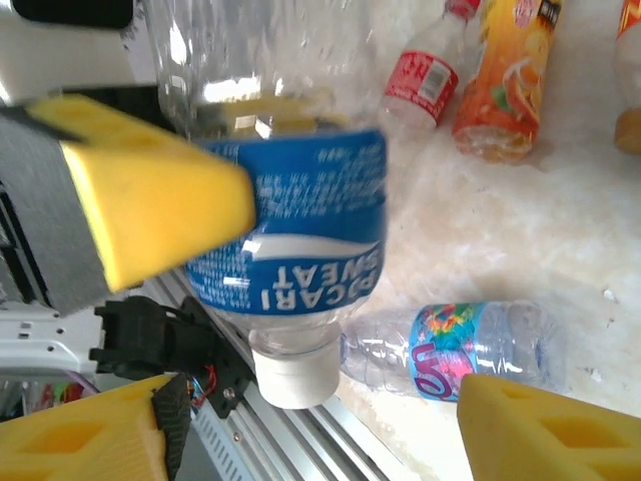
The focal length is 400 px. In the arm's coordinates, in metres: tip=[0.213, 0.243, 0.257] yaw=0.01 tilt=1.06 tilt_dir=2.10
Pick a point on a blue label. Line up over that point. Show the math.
Blue label: at (289, 231)
Where the gripper would land: (560, 405)
Gap right in the image ~ 0.002 m
Gap up in the image ~ 0.037 m
Image right, in the arm's axes = (cos(yaw), sin(yaw)) = (cos(0.01), sin(0.01)) = (1.000, 0.010)
Image up, in the arm's axes = (-sin(yaw), cos(yaw)) = (-0.010, 1.000)
Move = gap right * image right + gap up * image up = 0.002 * (1.000, 0.010) + 0.037 * (-0.010, 1.000) = (0.002, 0.037) m
Goal = tip + move = (0.213, 0.243) + (0.002, 0.037) = (0.215, 0.280) m
Distance to move = sqrt(0.002**2 + 0.037**2) = 0.037 m
Lined up already (within 0.02 m)? 0.037 >= 0.02, so no
